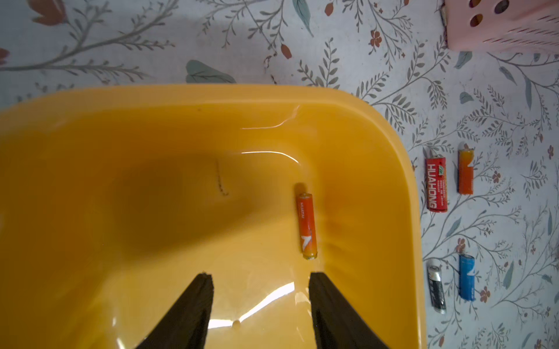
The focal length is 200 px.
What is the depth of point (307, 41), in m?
0.140
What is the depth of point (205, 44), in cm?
12.0
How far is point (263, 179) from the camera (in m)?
0.127
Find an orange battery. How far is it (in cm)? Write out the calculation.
Location: (305, 211)
Edges: (303, 193), (310, 259)
Size in the image = sqrt((310 - 303)^2 + (259 - 193)^2) = 66 px
Real size: about 4.2 cm
Distance = focal length * real size / size in the image = 200 * 4.2 / 66 = 12.7 cm
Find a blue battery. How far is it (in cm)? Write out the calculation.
Location: (466, 259)
Edges: (467, 254), (467, 300)
Size in the image = 300 - 254 = 46 px
Real size: about 4.3 cm
Distance = focal length * real size / size in the image = 200 * 4.3 / 46 = 18.7 cm
